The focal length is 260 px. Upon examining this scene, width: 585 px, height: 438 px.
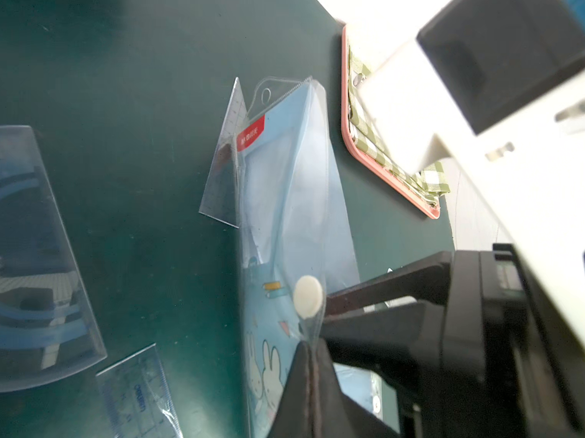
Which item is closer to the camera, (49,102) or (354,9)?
(49,102)

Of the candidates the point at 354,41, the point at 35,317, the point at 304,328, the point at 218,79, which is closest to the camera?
the point at 304,328

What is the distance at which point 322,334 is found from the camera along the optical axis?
95mm

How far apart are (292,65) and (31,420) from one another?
301 mm

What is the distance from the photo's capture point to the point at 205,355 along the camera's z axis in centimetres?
15.6

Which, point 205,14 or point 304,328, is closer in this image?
point 304,328

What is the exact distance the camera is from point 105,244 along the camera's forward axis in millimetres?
135

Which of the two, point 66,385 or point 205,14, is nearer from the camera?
point 66,385

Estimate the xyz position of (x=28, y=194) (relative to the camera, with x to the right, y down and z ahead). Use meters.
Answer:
(-0.115, -0.010, 0.120)

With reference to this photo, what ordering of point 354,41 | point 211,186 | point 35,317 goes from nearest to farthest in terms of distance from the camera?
point 35,317 → point 211,186 → point 354,41

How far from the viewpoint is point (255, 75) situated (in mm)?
233

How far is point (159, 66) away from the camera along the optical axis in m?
0.173

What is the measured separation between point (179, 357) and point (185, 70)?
6.87 inches

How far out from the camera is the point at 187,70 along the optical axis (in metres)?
0.187

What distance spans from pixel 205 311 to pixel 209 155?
0.097m

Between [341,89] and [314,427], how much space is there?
13.84 inches

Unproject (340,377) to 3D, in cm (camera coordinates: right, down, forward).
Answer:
(2.4, 7.4, 12.8)

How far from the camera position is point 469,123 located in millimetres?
62

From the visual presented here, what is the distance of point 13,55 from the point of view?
0.413 ft

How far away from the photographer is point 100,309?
128 mm

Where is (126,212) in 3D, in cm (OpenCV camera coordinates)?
(-8.8, -0.3, 14.4)

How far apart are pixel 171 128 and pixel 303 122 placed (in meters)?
0.109

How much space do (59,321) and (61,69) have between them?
0.116m
